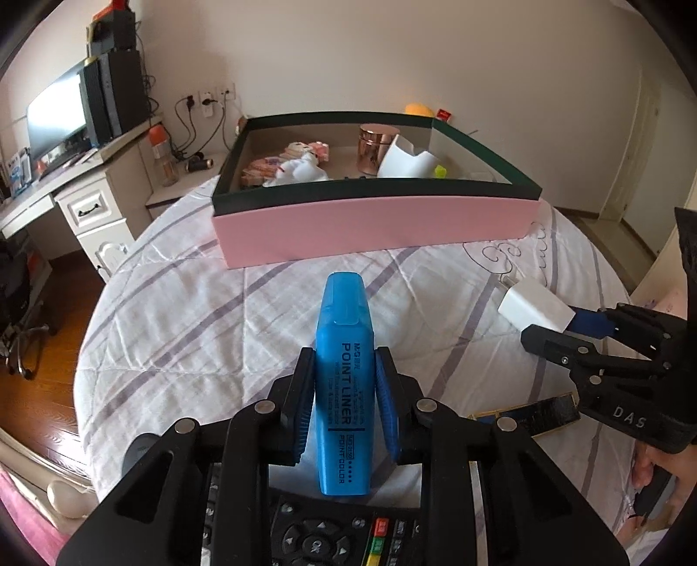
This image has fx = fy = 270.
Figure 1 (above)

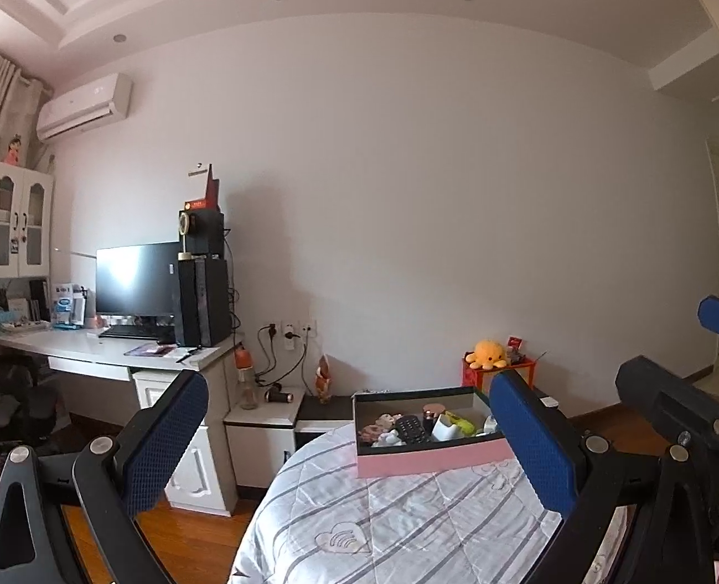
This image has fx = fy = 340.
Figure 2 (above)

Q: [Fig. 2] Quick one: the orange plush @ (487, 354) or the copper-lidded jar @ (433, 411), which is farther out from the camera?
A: The orange plush.
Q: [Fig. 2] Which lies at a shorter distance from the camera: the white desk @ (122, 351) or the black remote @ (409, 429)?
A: The black remote.
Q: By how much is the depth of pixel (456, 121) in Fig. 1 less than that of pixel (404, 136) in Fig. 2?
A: 431 mm.
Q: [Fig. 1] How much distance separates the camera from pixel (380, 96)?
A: Around 1021 mm.
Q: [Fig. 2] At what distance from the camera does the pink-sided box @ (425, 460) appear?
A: Around 493 mm.
